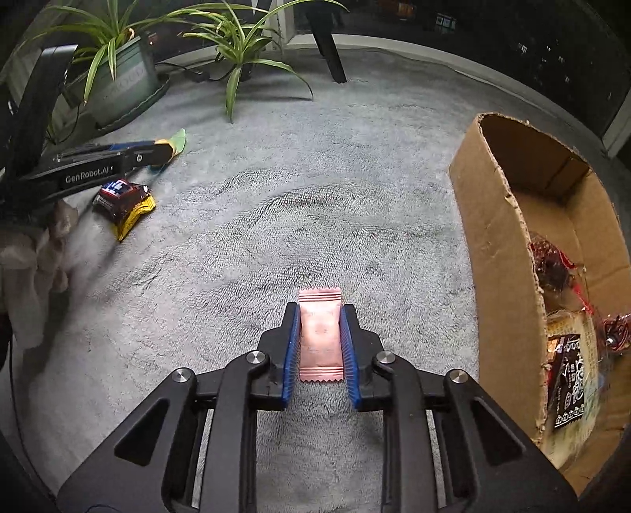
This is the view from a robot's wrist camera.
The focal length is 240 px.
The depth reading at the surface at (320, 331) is 11.9 centimeters.
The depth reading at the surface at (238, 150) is 18.5 centimeters.
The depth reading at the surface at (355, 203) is 15.7 centimeters.
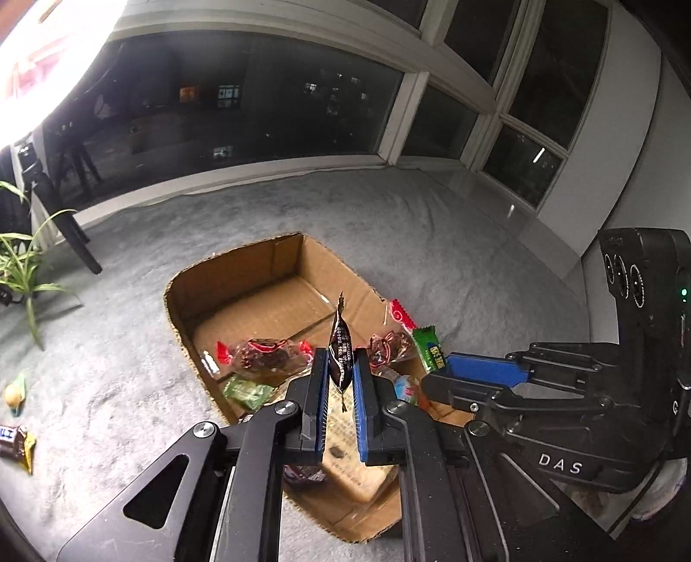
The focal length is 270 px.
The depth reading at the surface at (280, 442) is 6.7 centimeters.
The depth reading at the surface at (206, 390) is 15.0 centimeters.
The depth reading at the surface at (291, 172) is 55.4 centimeters.
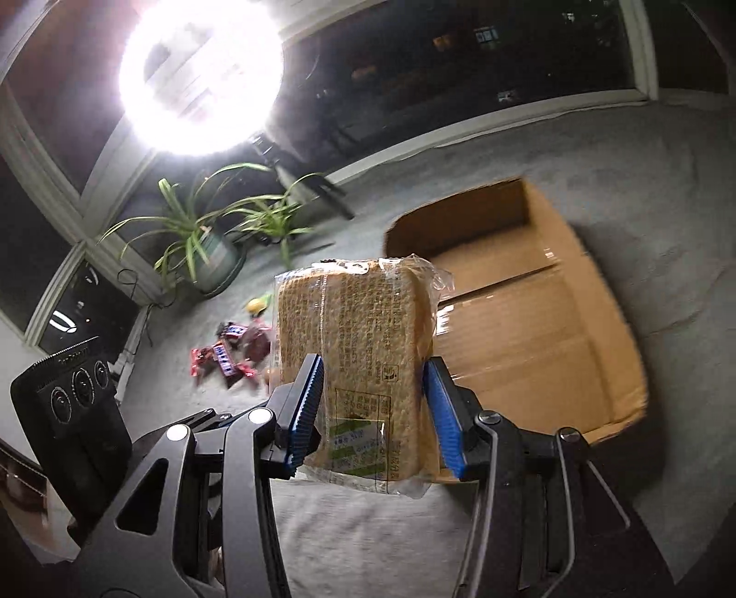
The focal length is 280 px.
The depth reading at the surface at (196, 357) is 42.2 centimeters.
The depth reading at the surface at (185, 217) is 46.8 centimeters.
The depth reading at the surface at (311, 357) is 11.3 centimeters.
